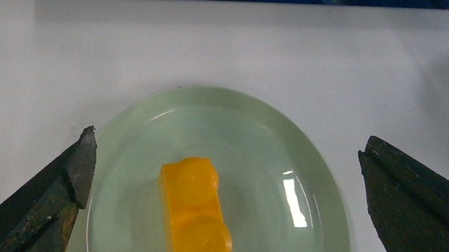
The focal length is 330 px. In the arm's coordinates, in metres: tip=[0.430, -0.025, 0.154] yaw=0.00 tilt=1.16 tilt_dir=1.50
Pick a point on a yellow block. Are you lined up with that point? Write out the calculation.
Yellow block: at (197, 216)
Where the gripper would land if lowered straight down: (190, 218)
Gap right in the picture ~ 0.004 m
Gap up in the picture ~ 0.001 m
Picture right, in the arm's axes = (cos(yaw), sin(yaw)) = (cos(0.00), sin(0.00)) = (1.000, 0.000)
Picture up, in the arm's axes = (-sin(yaw), cos(yaw)) = (0.000, 1.000)
Move = gap right * picture right + gap up * picture up = 0.004 * (1.000, 0.000) + 0.001 * (0.000, 1.000) = (0.004, 0.001) m
Goal = tip + move = (0.430, -0.025) + (0.004, 0.001) = (0.434, -0.024) m
Length of the move = sqrt(0.004**2 + 0.001**2) = 0.004 m
Lined up (within 0.02 m)? 0.004 < 0.02, so yes
